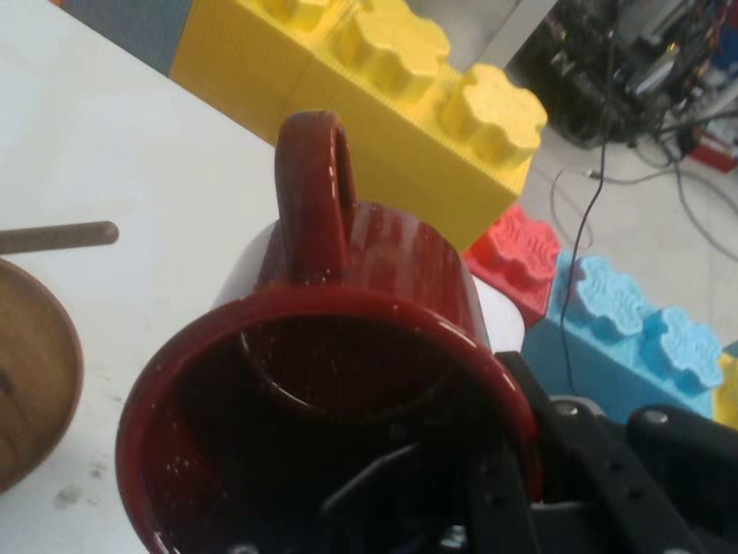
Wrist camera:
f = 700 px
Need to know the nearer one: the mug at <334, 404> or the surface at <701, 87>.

Going with the mug at <334, 404>.

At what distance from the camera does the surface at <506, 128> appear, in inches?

I'd estimate 32.9 inches.

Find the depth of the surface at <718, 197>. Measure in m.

About 2.107 metres.

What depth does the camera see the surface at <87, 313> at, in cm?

About 42.9 centimetres.

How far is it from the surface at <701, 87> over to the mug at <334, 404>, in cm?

Somewhere around 217.5 centimetres.

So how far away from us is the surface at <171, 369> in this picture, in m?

Approximately 0.129 metres.

